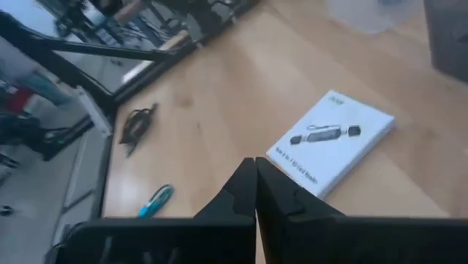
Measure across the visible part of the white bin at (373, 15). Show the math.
Real size ≈ 11.8 cm
Edges: (332, 16), (411, 16)
Apparent size = 411 - 332 = 79 px
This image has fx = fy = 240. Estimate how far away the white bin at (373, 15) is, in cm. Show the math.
Distance from the camera = focal length · real size / apparent size = 240 · 11.8 / 79 = 35.8 cm
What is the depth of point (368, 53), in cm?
32.3
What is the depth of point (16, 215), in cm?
241.6
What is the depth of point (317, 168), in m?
0.250
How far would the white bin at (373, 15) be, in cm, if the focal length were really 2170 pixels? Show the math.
Distance from the camera = focal length · real size / apparent size = 2170 · 11.8 / 79 = 324.1 cm
